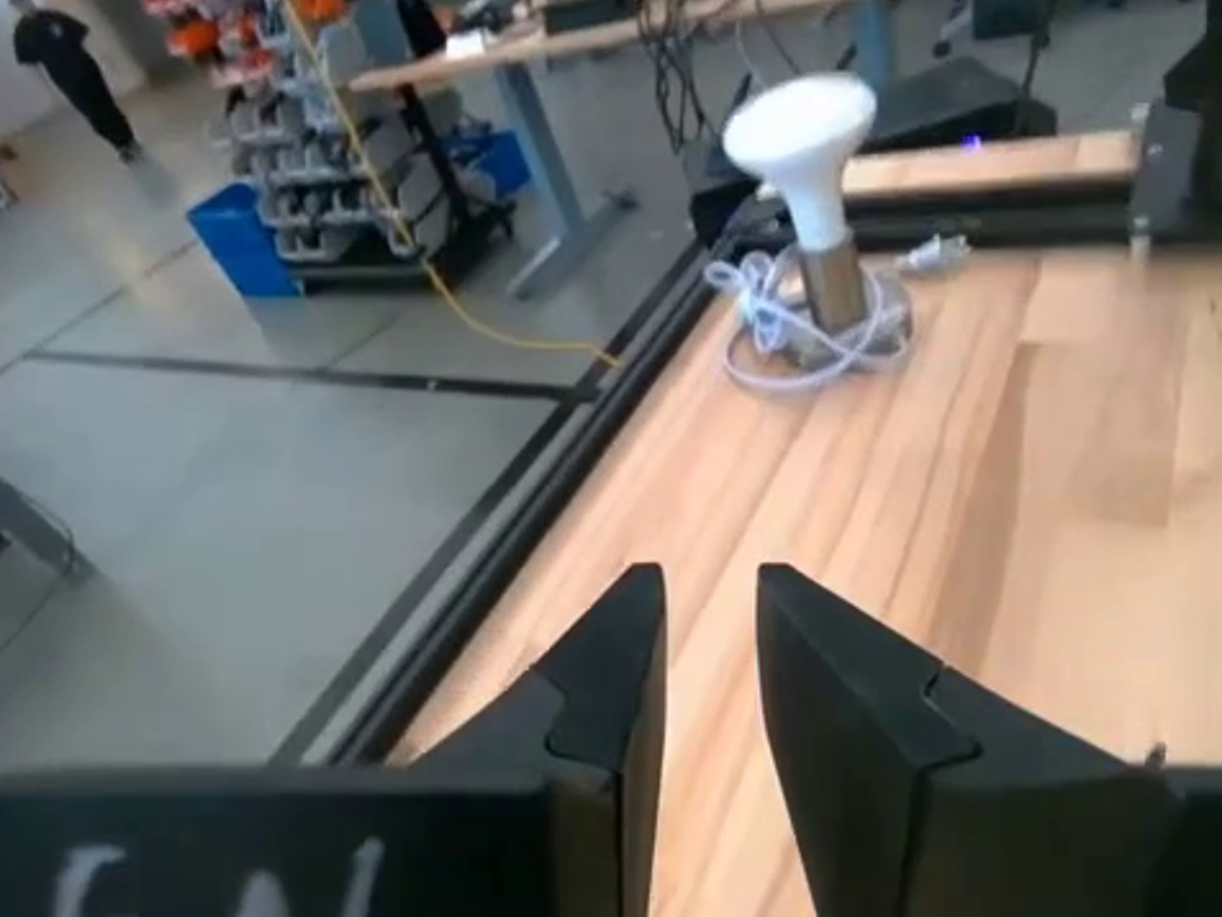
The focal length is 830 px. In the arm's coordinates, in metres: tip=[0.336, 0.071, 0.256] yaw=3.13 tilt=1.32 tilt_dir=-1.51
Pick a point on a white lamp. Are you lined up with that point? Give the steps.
White lamp: at (794, 134)
Spot straight below the gripper: below the image
Gap right in the image ~ 0.068 m
Gap up in the image ~ 0.437 m
Image right, in the arm's axes = (cos(yaw), sin(yaw)) = (cos(3.13), sin(3.13)) = (-1.000, 0.012)
Image up, in the arm's axes = (-sin(yaw), cos(yaw)) = (-0.012, -1.000)
Move = gap right * image right + gap up * image up = 0.068 * (-1.000, 0.012) + 0.437 * (-0.012, -1.000) = (-0.073, -0.436) m
Goal = tip + move = (0.336, 0.071) + (-0.073, -0.436) = (0.263, -0.365) m
Length of the move = sqrt((-0.073)**2 + (-0.436)**2) = 0.442 m
Lined up (within 0.02 m)? 0.442 >= 0.02, so no
